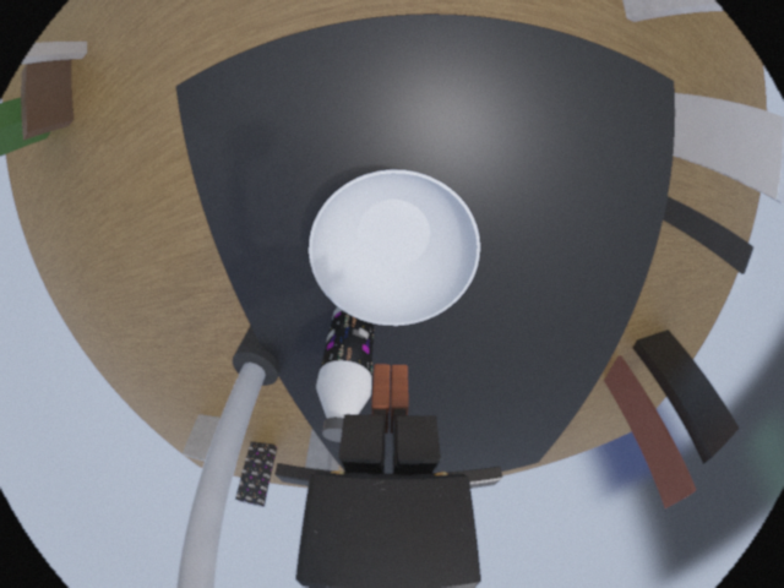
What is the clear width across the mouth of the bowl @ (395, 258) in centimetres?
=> 16
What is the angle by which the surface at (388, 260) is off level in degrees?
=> 2
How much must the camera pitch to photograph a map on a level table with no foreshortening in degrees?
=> 34
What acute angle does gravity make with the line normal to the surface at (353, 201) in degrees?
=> 47
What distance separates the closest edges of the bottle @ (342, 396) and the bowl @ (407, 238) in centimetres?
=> 3
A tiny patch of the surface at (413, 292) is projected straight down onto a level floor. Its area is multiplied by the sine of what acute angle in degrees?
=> 37
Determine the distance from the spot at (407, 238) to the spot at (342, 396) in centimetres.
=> 19
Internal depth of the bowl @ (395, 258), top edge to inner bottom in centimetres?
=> 6
